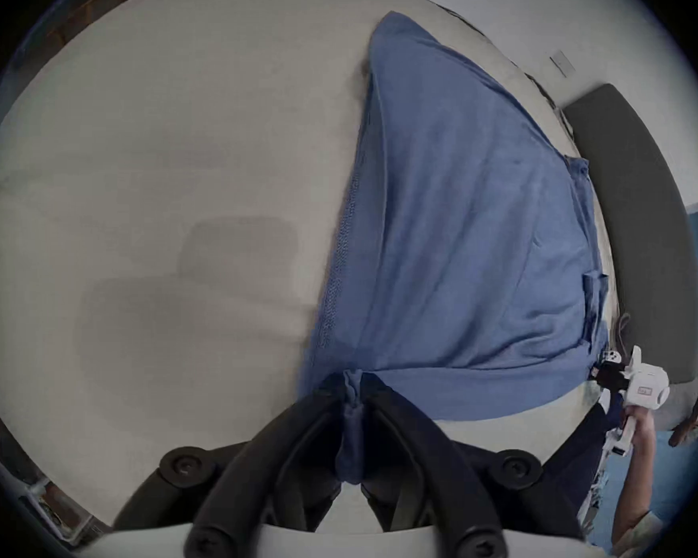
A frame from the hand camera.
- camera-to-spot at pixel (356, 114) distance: 4.8 inches
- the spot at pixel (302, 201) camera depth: 4.2 inches
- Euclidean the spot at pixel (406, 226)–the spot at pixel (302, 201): 2.2 inches
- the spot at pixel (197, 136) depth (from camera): 3.5 inches
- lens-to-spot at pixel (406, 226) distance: 4.5 inches
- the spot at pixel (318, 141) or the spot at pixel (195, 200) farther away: The spot at pixel (318, 141)
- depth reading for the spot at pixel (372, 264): 4.4 inches
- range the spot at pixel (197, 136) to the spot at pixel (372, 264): 4.7 inches
